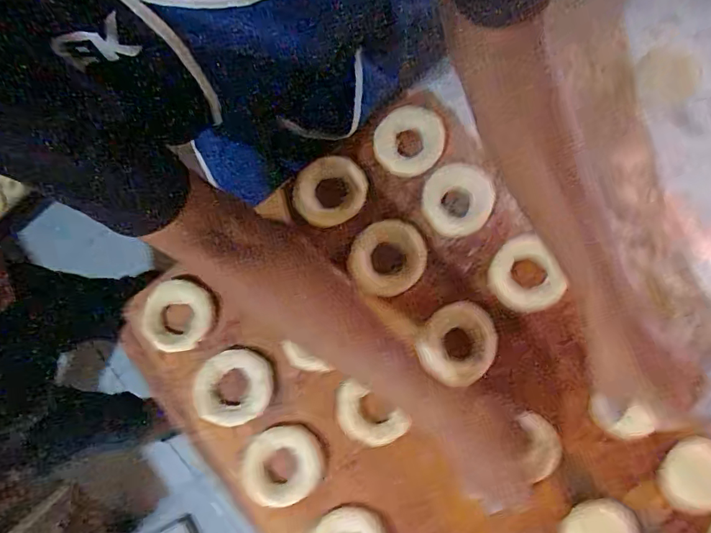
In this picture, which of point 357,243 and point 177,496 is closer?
point 357,243

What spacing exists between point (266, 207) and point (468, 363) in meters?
0.27

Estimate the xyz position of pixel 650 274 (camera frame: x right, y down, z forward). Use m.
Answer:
(0.319, 0.009, 0.524)

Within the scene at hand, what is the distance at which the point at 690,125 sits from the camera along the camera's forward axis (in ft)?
1.82

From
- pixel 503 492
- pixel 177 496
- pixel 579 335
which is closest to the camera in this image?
pixel 503 492

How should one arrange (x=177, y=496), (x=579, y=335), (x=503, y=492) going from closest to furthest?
(x=503, y=492) → (x=579, y=335) → (x=177, y=496)

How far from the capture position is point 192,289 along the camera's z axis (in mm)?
546

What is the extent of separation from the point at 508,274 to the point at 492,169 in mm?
117

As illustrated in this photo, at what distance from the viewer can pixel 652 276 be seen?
1.714 feet

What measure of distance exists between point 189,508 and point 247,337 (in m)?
1.23

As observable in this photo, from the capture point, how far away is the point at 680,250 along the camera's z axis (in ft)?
1.75

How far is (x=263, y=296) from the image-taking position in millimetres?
526

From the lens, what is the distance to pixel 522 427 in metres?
0.47

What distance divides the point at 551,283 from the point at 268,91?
1.189ft

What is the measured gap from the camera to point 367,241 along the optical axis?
0.53 m

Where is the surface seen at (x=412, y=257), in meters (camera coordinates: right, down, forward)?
(0.061, -0.010, 0.517)

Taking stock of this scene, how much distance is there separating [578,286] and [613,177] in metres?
0.14

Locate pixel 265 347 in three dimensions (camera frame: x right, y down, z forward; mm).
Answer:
(-96, 87, 520)

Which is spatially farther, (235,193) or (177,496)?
(177,496)

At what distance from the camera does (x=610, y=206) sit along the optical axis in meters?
0.55

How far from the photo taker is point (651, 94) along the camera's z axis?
566 millimetres

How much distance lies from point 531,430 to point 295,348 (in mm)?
250
